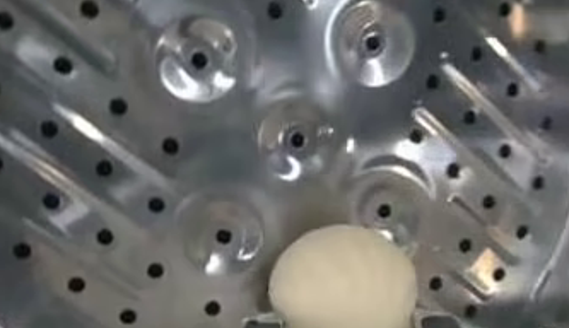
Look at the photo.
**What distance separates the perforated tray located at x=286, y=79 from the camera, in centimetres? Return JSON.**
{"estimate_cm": 23.2}

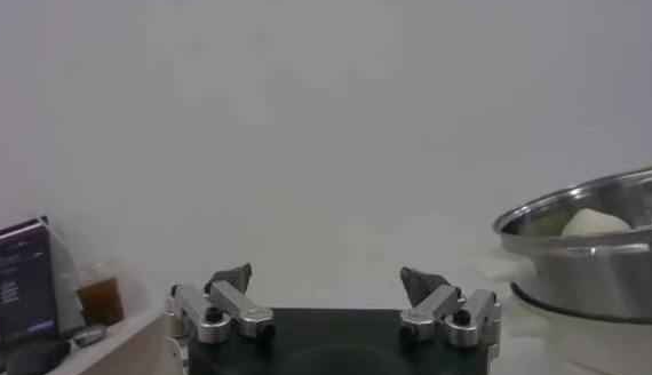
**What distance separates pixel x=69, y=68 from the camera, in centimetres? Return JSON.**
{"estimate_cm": 82.6}

